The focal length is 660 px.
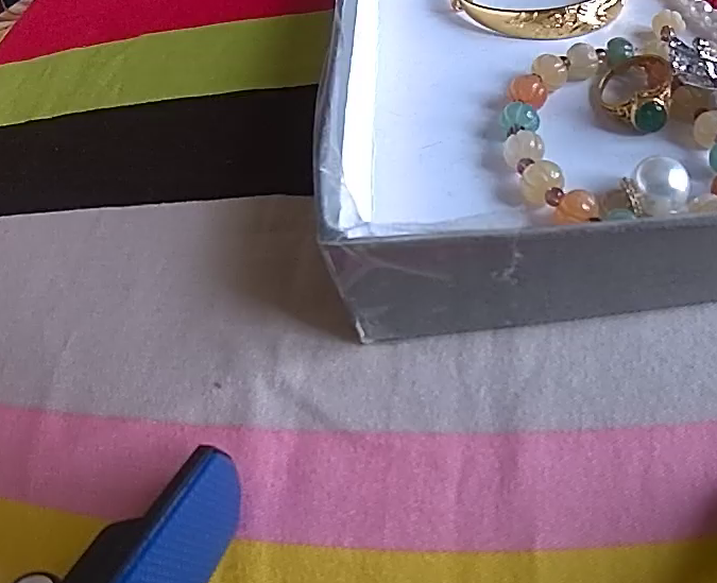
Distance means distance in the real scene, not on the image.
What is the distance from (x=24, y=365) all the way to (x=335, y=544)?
9.4 cm

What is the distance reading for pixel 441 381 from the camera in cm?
12.7

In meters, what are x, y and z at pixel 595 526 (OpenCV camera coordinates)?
(0.040, 0.042, 0.105)

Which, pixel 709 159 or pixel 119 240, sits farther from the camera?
pixel 119 240

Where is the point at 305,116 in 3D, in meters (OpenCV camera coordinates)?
(-0.016, -0.049, 0.181)

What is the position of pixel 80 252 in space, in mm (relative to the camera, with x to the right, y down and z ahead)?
(-78, -11, 170)

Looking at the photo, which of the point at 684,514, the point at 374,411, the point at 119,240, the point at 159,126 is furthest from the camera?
the point at 159,126

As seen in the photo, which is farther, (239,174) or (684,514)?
(239,174)

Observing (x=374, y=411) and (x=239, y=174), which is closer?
(x=374, y=411)

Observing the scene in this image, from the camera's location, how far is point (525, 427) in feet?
0.39

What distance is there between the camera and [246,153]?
0.18 m

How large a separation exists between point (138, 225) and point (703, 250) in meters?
0.14

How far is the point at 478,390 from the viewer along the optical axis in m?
0.12

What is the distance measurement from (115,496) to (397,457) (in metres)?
0.06

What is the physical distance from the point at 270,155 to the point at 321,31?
59 mm

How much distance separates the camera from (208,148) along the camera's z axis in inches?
7.16

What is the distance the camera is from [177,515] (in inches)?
3.88

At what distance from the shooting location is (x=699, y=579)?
95mm

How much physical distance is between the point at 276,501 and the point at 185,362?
39 mm

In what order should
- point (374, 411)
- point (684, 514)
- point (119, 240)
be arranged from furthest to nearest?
point (119, 240)
point (374, 411)
point (684, 514)

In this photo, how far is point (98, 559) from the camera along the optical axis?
0.281 ft

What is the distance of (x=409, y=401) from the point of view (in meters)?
0.13

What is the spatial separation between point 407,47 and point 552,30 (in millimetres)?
44
